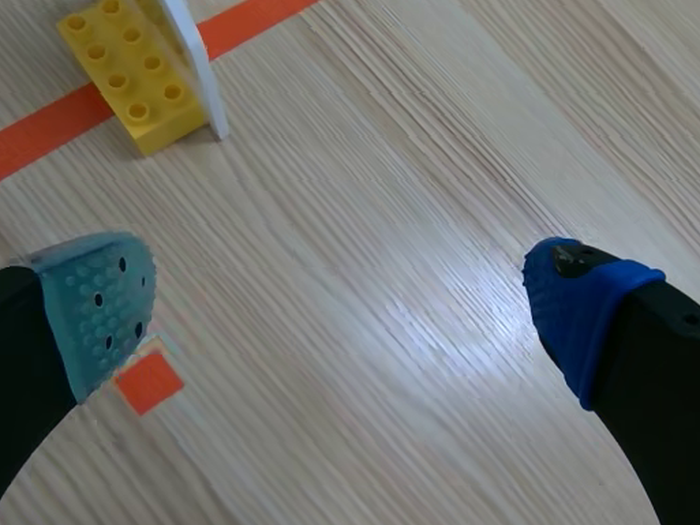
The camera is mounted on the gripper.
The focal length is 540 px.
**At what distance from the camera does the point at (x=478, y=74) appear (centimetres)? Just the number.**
28.3

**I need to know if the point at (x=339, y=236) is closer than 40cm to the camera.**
Yes

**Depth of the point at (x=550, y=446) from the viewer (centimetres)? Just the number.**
24.0

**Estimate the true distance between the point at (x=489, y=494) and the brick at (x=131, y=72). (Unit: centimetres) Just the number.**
23.9

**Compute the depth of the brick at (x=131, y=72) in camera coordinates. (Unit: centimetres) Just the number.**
23.1

